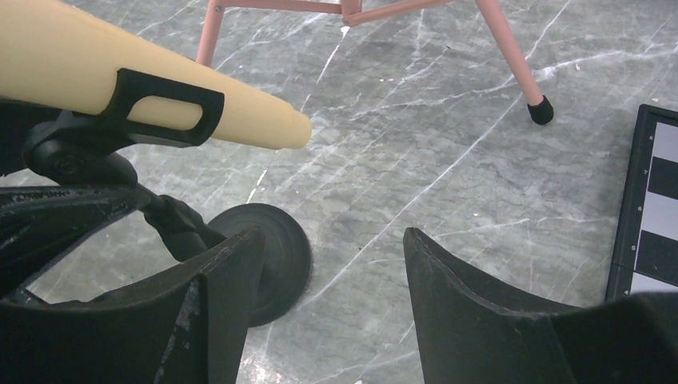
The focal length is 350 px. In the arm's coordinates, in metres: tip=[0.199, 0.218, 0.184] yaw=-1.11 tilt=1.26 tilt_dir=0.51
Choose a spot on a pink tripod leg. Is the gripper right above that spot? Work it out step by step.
Pink tripod leg: at (540, 107)
Spot straight below the gripper: (370, 285)
Error right in the picture ≈ 0.169 m
Error up in the picture ≈ 0.157 m
Picture right, in the arm's axes = (cos(yaw), sin(yaw)) = (cos(-1.11), sin(-1.11)) = (0.445, -0.896)
Picture up, in the arm's axes = (-sin(yaw), cos(yaw)) = (0.896, 0.445)
Move = error right × picture right + error up × picture up = 0.169 × (0.445, -0.896) + 0.157 × (0.896, 0.445) = (0.216, -0.082) m
New position = tip + move = (0.199, 0.218) + (0.216, -0.082) = (0.415, 0.136) m
Distance to move = √(0.216² + (-0.082)²) = 0.231 m
Lined up (within 0.02 m)? 0.231 ≥ 0.02, so no
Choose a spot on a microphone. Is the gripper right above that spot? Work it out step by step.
Microphone: at (66, 51)
Spot straight below the gripper: (370, 285)
Error right in the picture ≈ -0.073 m
Error up in the picture ≈ 0.044 m
Picture right, in the arm's axes = (cos(yaw), sin(yaw)) = (cos(-1.11), sin(-1.11)) = (0.445, -0.896)
Picture up, in the arm's axes = (-sin(yaw), cos(yaw)) = (0.896, 0.445)
Move = error right × picture right + error up × picture up = -0.073 × (0.445, -0.896) + 0.044 × (0.896, 0.445) = (0.007, 0.085) m
New position = tip + move = (0.199, 0.218) + (0.007, 0.085) = (0.206, 0.303) m
Distance to move = √(0.007² + 0.085²) = 0.085 m
Lined up (within 0.02 m)? 0.085 ≥ 0.02, so no
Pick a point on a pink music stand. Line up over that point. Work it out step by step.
Pink music stand: at (356, 16)
Spot straight below the gripper: (370, 285)
Error right in the picture ≈ 0.000 m
Error up in the picture ≈ 0.258 m
Picture right, in the arm's axes = (cos(yaw), sin(yaw)) = (cos(-1.11), sin(-1.11)) = (0.445, -0.896)
Picture up, in the arm's axes = (-sin(yaw), cos(yaw)) = (0.896, 0.445)
Move = error right × picture right + error up × picture up = 0.000 × (0.445, -0.896) + 0.258 × (0.896, 0.445) = (0.231, 0.115) m
New position = tip + move = (0.199, 0.218) + (0.231, 0.115) = (0.430, 0.333) m
Distance to move = √(0.231² + 0.115²) = 0.258 m
Lined up before moving (within 0.02 m)? 0.258 ≥ 0.02, so no
